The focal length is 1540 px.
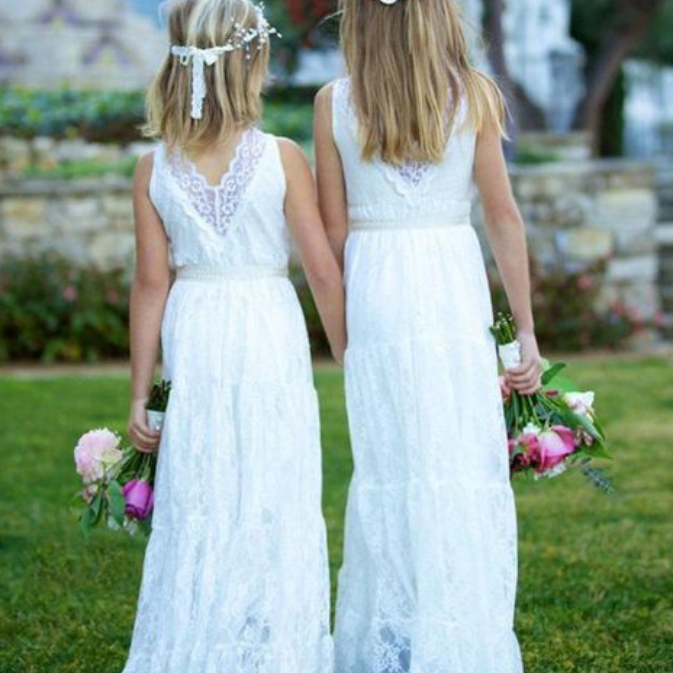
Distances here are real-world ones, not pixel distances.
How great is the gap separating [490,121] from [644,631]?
1683mm

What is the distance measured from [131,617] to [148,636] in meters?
1.17

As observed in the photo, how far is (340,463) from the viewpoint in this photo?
22.8 feet

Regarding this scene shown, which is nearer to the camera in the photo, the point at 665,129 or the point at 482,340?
the point at 482,340

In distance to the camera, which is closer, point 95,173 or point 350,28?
point 350,28

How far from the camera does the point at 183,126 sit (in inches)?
137

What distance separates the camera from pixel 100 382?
9.35 metres

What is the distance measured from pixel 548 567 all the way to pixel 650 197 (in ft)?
20.6

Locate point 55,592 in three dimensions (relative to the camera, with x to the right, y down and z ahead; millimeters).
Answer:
(-905, 826, 4948)

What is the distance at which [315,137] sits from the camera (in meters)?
3.66

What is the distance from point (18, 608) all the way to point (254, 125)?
198cm

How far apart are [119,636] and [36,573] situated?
0.81m

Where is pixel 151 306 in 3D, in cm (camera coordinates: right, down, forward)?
(-43, -7, 358)

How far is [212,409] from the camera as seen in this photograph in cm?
352

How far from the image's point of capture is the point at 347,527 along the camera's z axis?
3675 mm

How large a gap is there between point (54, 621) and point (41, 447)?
2.83 meters

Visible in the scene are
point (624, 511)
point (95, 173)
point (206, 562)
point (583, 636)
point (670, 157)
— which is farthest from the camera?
point (670, 157)

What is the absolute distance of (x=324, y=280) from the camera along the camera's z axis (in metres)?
3.57

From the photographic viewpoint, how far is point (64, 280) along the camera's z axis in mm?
10471

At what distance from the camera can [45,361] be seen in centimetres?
1054

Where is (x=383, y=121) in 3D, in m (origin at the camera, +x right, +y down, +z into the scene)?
(0.11, -0.49, 3.50)

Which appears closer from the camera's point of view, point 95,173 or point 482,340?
point 482,340

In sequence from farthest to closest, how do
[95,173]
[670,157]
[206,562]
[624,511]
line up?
[670,157] → [95,173] → [624,511] → [206,562]
